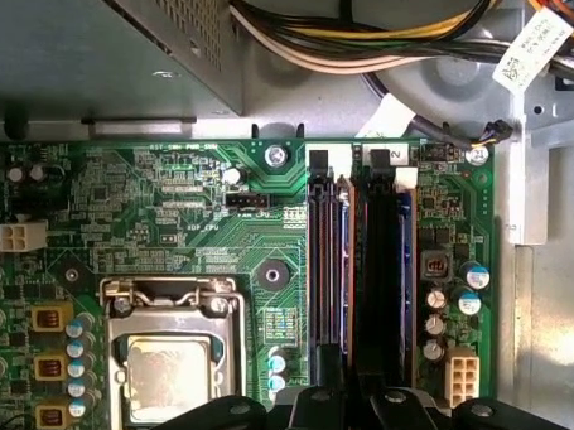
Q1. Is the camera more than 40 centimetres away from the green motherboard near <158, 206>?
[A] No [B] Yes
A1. [A] No

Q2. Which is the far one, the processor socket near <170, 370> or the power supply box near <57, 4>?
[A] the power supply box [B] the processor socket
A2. [B] the processor socket

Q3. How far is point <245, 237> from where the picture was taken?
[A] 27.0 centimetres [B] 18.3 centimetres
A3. [B] 18.3 centimetres

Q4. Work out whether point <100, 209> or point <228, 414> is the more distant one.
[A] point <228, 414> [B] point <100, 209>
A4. [B] point <100, 209>

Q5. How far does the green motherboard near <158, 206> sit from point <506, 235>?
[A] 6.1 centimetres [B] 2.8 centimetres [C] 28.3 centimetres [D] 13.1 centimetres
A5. [D] 13.1 centimetres

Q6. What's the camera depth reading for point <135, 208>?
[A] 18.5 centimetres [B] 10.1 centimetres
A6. [A] 18.5 centimetres

